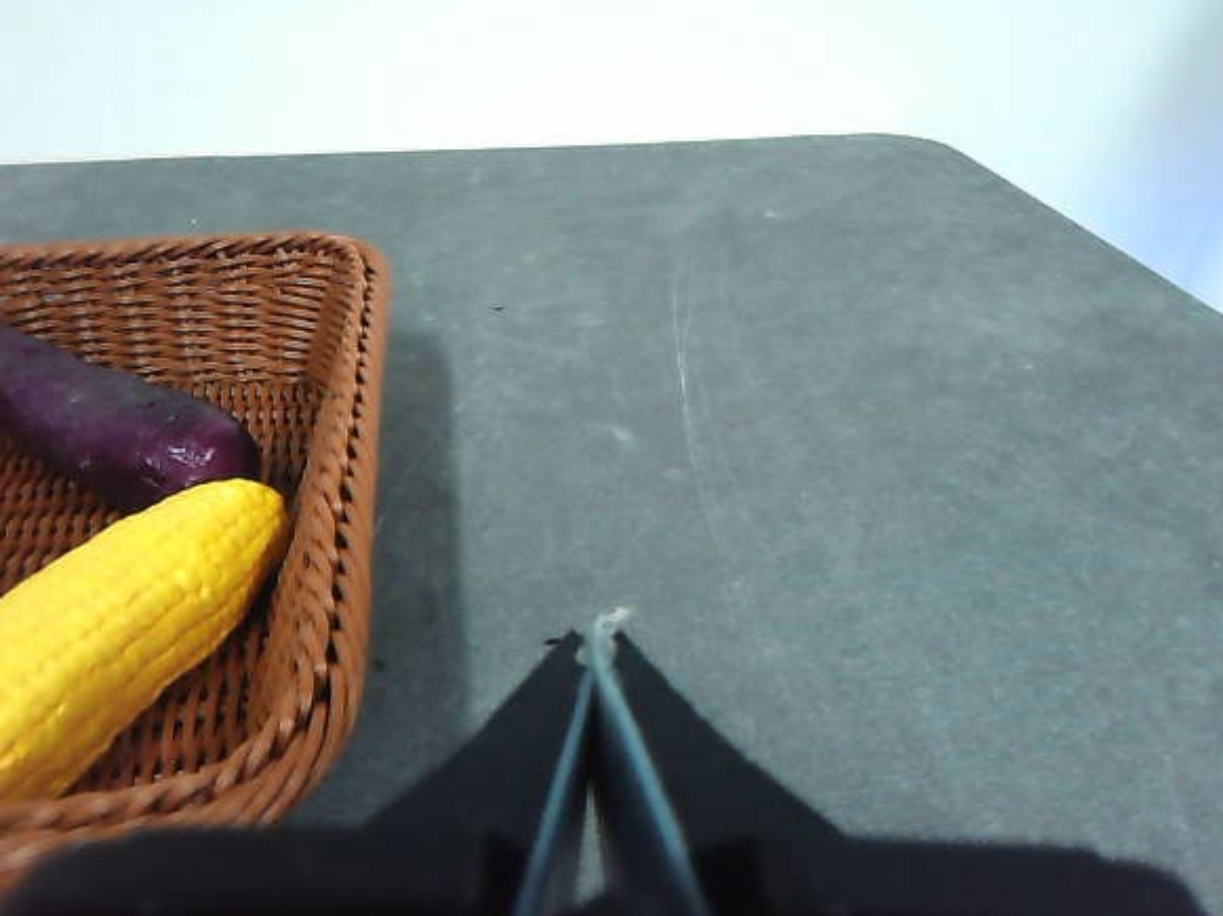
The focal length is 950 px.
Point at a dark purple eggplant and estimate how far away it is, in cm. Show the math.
Location: (95, 426)
Endpoints: (68, 475), (111, 367)
Span in the image = sqrt((111 - 68)**2 + (475 - 367)**2) = 116 px
True span ~ 3.9 cm
Depth = focal length * true span / span in the image = 950 * 3.9 / 116 = 31.9 cm
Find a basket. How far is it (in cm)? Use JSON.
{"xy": [339, 493], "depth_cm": 25.1}
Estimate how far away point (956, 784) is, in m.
0.253
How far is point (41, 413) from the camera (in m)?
0.306
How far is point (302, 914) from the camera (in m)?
0.052
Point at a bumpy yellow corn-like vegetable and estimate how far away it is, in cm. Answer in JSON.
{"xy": [95, 628], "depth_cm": 22.4}
